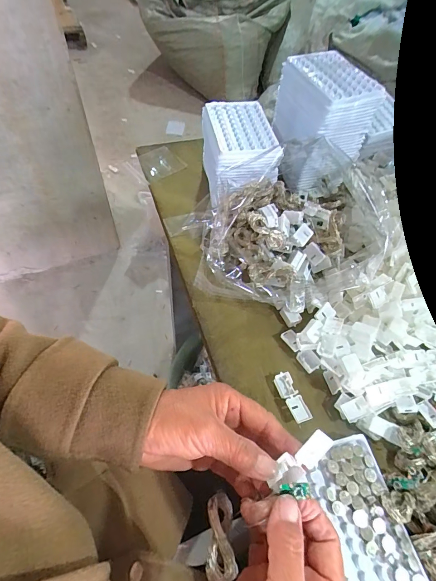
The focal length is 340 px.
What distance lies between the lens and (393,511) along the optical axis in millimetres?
298

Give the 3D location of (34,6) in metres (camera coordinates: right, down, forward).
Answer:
(-0.361, -0.559, 0.665)

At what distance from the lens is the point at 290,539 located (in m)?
0.206

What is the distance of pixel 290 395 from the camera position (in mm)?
371

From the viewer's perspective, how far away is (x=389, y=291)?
398 millimetres

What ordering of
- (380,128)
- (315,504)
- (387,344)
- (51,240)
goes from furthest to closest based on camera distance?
(51,240)
(380,128)
(387,344)
(315,504)

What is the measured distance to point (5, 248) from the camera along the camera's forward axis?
3.621ft

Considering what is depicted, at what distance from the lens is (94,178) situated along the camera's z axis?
3.368 feet

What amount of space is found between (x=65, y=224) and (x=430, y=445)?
1.123 metres

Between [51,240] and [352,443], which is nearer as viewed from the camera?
[352,443]

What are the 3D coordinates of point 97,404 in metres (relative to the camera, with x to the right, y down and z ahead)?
(-0.088, 0.083, 0.248)

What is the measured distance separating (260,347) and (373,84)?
37.4cm

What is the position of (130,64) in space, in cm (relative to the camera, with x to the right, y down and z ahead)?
(-52.8, -135.9, 203.3)

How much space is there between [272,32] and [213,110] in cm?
171.7

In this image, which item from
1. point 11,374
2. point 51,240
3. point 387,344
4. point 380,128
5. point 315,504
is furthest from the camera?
point 51,240

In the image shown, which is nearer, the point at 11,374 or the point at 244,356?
the point at 11,374

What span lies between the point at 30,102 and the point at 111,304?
0.666 m

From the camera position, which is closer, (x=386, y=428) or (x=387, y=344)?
(x=386, y=428)

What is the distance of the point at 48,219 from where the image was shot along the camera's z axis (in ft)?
3.546

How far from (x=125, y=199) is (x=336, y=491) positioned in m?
1.402

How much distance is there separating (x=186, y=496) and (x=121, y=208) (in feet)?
4.179

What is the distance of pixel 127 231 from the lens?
1487 mm

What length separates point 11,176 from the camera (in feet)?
3.042
